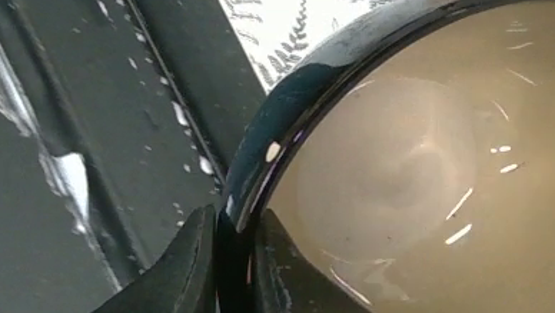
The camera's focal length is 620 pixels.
Taking depth into account, pixel 354,275 and pixel 118,247 are 0.13 meters apart.
Taking depth into account, pixel 273,222 and pixel 319,80 are 0.03 meters apart.
Taking depth into account, pixel 10,197 and pixel 56,87 are 0.05 meters apart.
Of pixel 273,222 and pixel 10,197, nearest the camera position is pixel 273,222.
